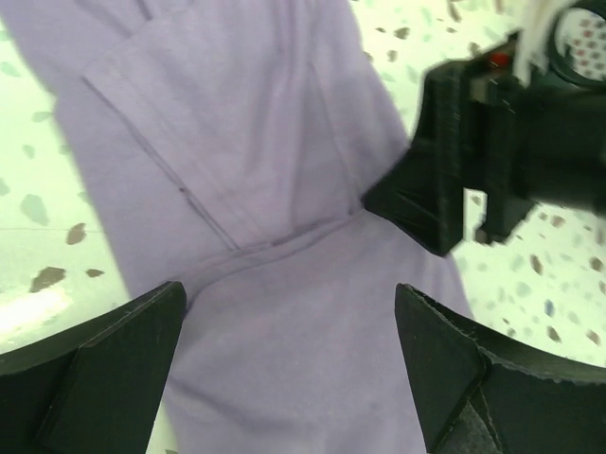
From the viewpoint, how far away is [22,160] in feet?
0.701

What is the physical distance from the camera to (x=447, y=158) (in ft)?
0.570

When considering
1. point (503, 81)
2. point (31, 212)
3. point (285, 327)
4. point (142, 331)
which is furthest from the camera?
point (285, 327)

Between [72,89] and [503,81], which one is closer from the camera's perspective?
[503,81]

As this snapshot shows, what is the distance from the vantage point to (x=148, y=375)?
11.2 centimetres

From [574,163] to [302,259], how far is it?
17.4 cm

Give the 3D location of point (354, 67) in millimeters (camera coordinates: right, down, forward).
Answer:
(39, -140, 316)

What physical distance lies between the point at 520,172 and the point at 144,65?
240 mm

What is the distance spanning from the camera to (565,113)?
15.7 centimetres

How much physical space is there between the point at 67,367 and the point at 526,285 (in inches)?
15.32

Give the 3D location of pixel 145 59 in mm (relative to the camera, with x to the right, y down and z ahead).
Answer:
(-112, -117, 249)

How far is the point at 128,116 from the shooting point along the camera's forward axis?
0.239 metres

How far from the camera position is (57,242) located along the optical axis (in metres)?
0.215

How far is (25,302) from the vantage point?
0.205 metres

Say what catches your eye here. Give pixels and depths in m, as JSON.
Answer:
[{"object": "cloth", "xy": [265, 142], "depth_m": 0.274}]

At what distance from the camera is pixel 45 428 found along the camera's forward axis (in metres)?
0.069

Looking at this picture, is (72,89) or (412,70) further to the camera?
(412,70)

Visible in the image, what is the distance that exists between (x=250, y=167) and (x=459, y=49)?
26.0 centimetres
